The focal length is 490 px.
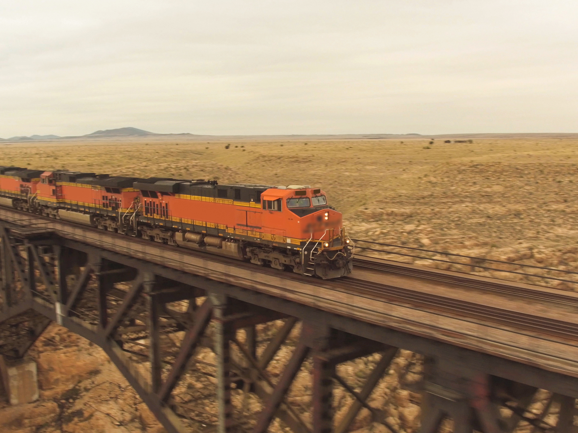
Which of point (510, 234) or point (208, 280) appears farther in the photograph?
point (510, 234)

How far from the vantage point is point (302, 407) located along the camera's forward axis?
2936 centimetres

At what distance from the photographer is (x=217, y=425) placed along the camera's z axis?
55.8 feet

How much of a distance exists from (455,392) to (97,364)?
3443 centimetres

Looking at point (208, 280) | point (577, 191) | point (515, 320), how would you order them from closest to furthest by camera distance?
point (515, 320), point (208, 280), point (577, 191)

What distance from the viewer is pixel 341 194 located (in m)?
56.8

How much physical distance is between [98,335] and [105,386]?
1860 centimetres

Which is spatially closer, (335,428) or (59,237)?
(335,428)

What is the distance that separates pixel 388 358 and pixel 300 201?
31.5 ft

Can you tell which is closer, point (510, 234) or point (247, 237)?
point (247, 237)

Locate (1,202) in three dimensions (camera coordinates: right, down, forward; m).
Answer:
(-26.67, -1.32, 45.62)

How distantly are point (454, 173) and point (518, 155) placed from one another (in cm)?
2424

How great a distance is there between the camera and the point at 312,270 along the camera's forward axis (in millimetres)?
19735

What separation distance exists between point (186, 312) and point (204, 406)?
55.5 feet

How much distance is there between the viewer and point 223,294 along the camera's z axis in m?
15.8

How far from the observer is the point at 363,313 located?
12.2 m

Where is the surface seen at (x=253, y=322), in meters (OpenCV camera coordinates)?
(-1.17, 3.45, 16.06)

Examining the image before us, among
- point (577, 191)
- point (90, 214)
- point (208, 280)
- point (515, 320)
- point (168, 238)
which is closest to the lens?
point (515, 320)

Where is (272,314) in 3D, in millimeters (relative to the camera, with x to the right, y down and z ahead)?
(-544, 3323, 16655)

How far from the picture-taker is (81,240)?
22426mm

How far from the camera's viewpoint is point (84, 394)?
36.2 meters

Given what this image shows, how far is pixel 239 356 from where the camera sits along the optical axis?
1881 cm

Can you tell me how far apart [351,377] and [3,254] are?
21518 mm
